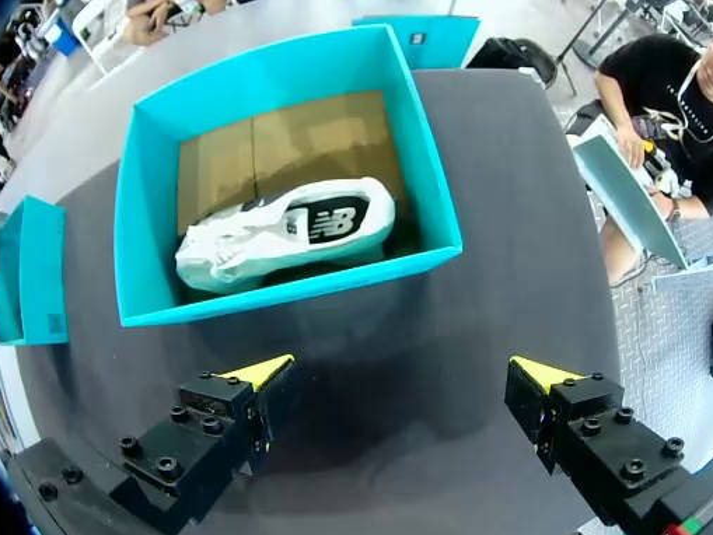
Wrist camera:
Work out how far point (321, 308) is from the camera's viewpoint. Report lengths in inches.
about 15.1 inches
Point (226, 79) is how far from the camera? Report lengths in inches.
about 12.3 inches
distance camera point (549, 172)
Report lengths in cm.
about 38.7 centimetres
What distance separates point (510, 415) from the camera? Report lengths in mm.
about 352 millimetres
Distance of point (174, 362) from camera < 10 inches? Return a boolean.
false
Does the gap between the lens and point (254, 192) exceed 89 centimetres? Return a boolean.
false
